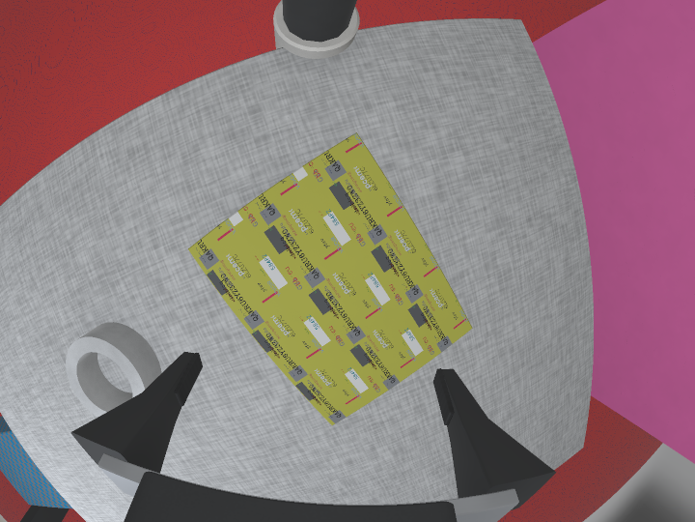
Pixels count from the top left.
**Question:** How far into the scene is the box at pixel 334,280, counting from the camera? A rough figure will do.
**Answer:** I'd estimate 10 in.

**Question:** What is the Euclidean distance between pixel 218,274 and pixel 341,319? A rough figure will do.
**Answer:** roughly 4 in

**Question:** Give me the range from the camera to pixel 17,286. A rough figure will do.
**Answer:** That's 10 in.

**Question:** 30 in — is pixel 448,197 closer than that to the camera? Write 1 for yes and 0 for no.
**Answer:** 1

